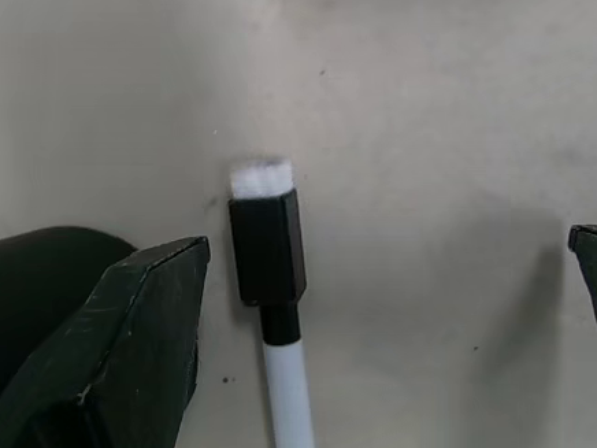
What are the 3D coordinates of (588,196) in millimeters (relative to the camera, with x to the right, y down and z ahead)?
(57, -5, 103)

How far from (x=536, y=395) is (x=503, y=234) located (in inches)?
1.43

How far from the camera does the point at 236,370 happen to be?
13.3cm

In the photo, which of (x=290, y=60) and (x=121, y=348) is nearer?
(x=121, y=348)

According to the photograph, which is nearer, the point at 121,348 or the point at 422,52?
the point at 121,348

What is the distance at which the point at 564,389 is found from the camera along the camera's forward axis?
113 millimetres

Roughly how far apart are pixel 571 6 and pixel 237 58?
6.6cm

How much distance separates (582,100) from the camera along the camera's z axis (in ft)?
0.322

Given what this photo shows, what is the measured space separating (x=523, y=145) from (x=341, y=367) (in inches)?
2.45

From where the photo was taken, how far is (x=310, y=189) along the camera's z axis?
0.114m

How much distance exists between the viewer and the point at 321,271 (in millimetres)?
118

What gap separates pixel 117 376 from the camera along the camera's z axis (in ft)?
0.221

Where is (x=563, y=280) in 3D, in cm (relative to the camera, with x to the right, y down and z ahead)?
(5.5, 1.2, 10.8)

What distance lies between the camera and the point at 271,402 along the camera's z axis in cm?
12.8

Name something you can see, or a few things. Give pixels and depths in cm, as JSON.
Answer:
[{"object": "marker", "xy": [270, 267], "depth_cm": 11.6}]

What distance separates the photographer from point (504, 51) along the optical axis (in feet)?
0.322

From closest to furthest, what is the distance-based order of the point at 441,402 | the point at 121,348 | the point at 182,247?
the point at 121,348, the point at 182,247, the point at 441,402
